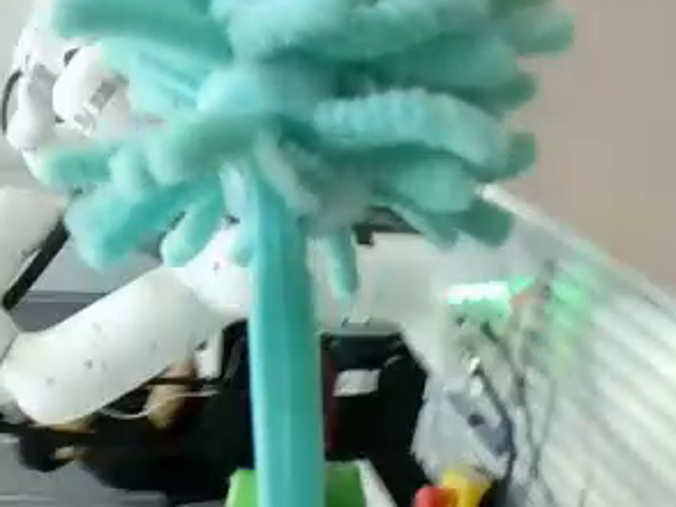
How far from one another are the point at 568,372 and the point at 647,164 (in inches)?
14.37

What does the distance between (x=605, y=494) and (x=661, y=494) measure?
9.3cm

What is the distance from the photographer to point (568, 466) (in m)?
0.892

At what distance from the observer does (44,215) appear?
0.983 meters

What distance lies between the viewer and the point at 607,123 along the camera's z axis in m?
0.639

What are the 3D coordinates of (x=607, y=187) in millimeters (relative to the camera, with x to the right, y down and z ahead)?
(213, -52, 638)

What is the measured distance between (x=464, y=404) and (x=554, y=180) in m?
0.482

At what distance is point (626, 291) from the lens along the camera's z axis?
810mm

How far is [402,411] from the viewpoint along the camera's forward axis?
2.249m

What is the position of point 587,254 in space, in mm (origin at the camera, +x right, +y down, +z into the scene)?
(268, 0, 874)

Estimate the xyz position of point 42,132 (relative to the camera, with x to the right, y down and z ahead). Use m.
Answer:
(-0.781, -0.332, 2.134)

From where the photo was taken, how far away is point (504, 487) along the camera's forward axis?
101.9 cm

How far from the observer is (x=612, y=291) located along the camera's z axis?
830 millimetres

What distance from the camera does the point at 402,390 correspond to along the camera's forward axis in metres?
2.263

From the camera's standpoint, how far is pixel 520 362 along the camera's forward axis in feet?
3.287
